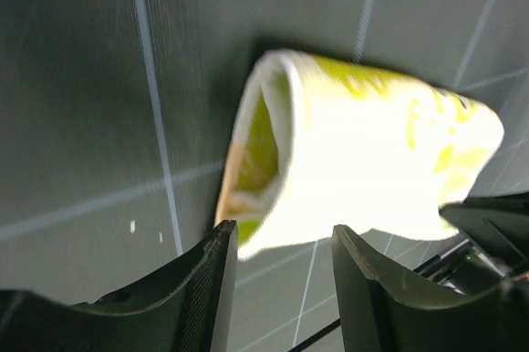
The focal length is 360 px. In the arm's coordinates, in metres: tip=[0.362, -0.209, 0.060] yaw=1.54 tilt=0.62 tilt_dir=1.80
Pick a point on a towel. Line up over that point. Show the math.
Towel: pixel (366, 148)
Going straight down, the gripper lands at: (230, 168)
Error right in the image ≈ 0.065 m
Error up in the image ≈ 0.002 m
Image right, in the arm's axes = (cos(yaw), sin(yaw)) = (cos(1.54), sin(1.54)) = (0.031, 1.000)
Image up, in the arm's axes = (-sin(yaw), cos(yaw)) = (-1.000, 0.031)
Move = error right · image right + error up · image up = 0.065 · (0.031, 1.000) + 0.002 · (-1.000, 0.031) = (0.000, 0.065) m
Target = tip + move = (0.362, -0.209) + (0.000, 0.065) = (0.362, -0.144) m
Length of the move = √(0.000² + 0.065²) = 0.065 m
Already lined up (within 0.02 m)? 0.065 ≥ 0.02, so no
